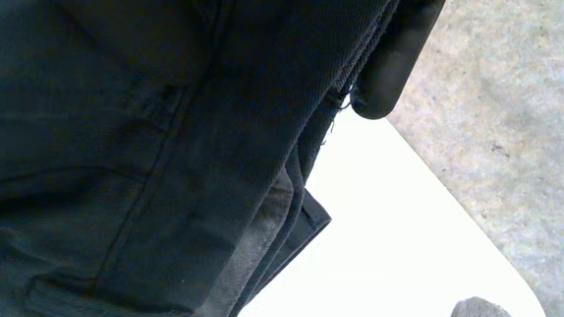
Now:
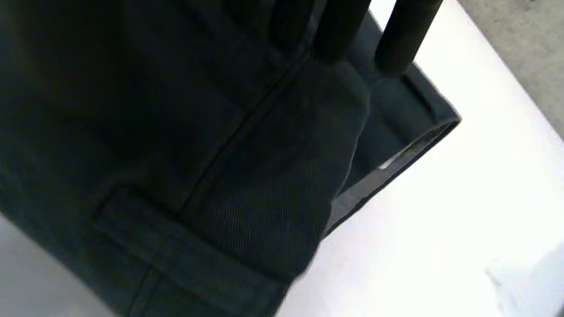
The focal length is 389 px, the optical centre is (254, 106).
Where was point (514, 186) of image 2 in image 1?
[398, 235]
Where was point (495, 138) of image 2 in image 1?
[380, 193]
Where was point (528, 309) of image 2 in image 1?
out of view
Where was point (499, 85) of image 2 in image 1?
[382, 140]
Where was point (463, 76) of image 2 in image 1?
[349, 140]
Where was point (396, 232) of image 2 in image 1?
[296, 308]
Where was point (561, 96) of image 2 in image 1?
[431, 143]
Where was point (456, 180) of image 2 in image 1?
[347, 243]
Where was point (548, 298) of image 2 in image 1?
out of view
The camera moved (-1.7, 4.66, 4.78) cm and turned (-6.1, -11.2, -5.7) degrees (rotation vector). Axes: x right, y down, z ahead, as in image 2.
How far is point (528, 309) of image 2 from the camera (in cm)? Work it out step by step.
Same point in image 1: out of view, so can't triangulate
Depth: about 29.4 cm
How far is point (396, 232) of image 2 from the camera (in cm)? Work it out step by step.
Same point in image 1: (296, 308)
Lens distortion: small
With the camera's turn undone = (296, 308) rotated by (6.1, 11.2, 5.7) degrees = (353, 271)
Shift in x = 353 - 396 = -43 px
Pixels from centre = 353 - 254 = 99 px
Depth = (focal length * move right - pixels from centre * move ahead) / shift = (389 * (-1.7) - 99 * 4.78) / (-43) = (-661.3 - 473.22) / (-43) = -1134.52 / (-43) = 26.4 cm
